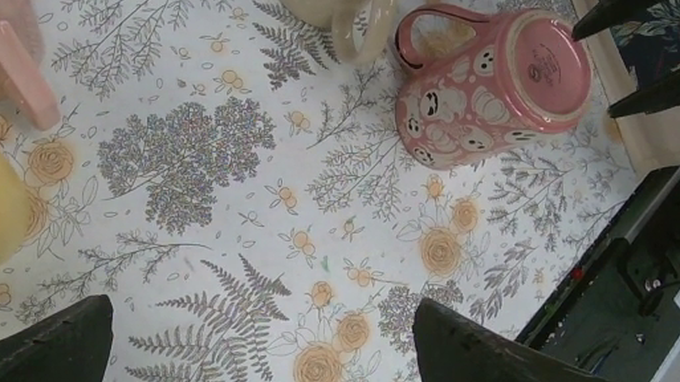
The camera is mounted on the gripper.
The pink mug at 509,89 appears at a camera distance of 32.4 cm.
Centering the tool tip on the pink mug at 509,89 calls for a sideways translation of 15.5 cm right.
